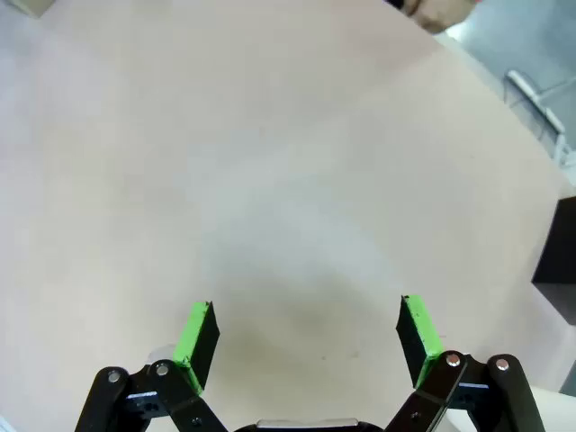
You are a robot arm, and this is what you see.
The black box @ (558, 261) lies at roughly twenty-five centimetres from the camera.
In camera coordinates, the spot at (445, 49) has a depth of twenty-nine centimetres.
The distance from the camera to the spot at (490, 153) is twenty-eight centimetres.
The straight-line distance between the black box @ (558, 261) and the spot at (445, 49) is twenty-five centimetres.
